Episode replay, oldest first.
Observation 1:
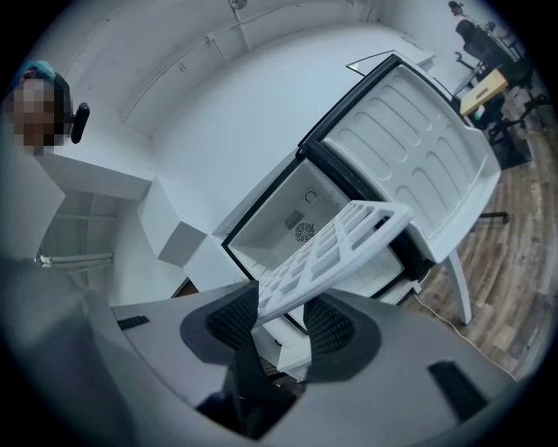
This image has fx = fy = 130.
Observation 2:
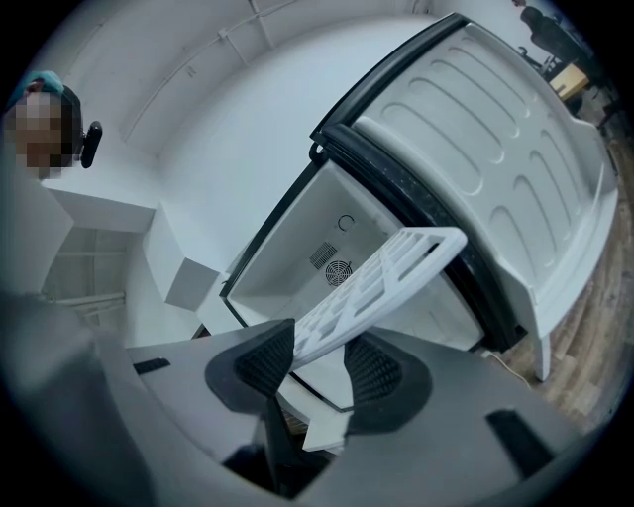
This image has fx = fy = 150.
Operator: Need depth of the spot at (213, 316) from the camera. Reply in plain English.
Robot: 74.0 cm.
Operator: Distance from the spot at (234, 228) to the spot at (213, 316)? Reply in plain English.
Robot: That's roughly 53.7 cm.
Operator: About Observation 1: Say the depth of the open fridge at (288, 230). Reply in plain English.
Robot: 56.9 cm or so.
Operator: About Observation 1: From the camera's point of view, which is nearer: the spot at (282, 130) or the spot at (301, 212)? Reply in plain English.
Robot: The spot at (301, 212) is closer to the camera.
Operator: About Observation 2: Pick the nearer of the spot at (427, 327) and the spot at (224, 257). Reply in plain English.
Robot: The spot at (427, 327) is the nearer one.
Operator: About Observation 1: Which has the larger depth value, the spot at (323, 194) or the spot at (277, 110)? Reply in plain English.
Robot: Probably the spot at (277, 110).
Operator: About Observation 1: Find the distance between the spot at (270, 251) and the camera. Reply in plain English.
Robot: About 58.5 cm from the camera.
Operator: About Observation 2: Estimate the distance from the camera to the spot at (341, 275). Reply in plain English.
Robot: Looks like 42.7 cm.
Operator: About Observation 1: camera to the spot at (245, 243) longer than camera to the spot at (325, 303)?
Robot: yep
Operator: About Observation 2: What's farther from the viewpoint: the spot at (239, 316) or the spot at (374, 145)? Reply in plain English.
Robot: Probably the spot at (239, 316).
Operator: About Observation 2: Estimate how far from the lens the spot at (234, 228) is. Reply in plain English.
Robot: I'd say 74.3 cm.
